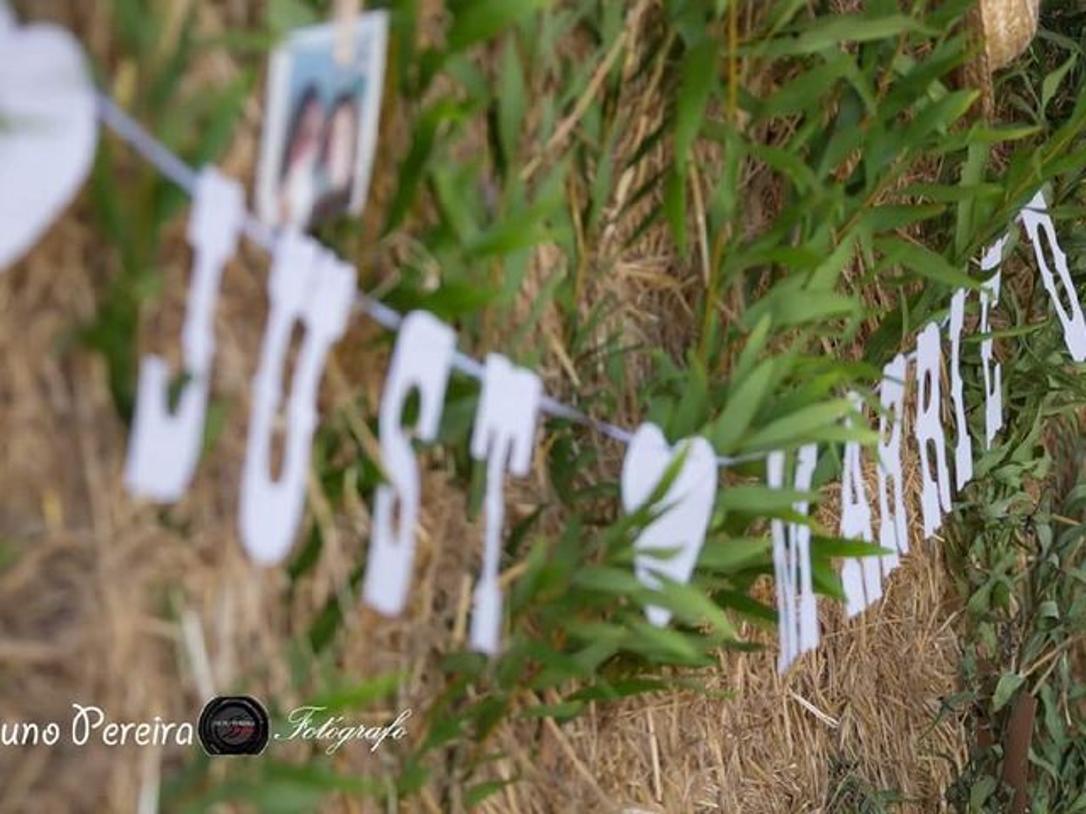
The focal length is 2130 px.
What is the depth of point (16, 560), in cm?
87.2
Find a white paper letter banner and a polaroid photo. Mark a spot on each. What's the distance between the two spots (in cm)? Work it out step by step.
White paper letter banner: at (323, 324), depth ≈ 93.4 cm
Polaroid photo: at (321, 124), depth ≈ 92.5 cm
Offset in the image plane ≈ 8.7 cm
Depth offset = 93.4 - 92.5 = 0.9 cm
Distance = sqrt(offset in the image plane^2 + depth offset^2) = sqrt(8.7^2 + 0.9^2) = 8.7 cm
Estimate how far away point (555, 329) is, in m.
1.20
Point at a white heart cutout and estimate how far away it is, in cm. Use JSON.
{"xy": [679, 506], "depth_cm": 118.2}
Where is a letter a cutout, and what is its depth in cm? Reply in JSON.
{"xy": [930, 431], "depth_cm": 159.2}
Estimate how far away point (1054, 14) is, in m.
1.88
